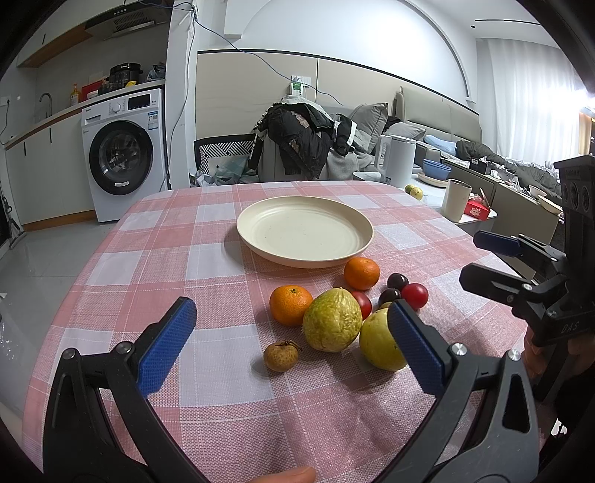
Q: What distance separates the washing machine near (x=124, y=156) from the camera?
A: Estimated at 1227 mm.
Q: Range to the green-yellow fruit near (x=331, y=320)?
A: I'd estimate 152 mm.
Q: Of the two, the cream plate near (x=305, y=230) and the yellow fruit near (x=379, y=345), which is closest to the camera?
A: The yellow fruit is closer to the camera.
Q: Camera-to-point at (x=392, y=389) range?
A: It's about 137 mm away.
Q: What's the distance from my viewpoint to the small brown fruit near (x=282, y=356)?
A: It's about 147 mm away.
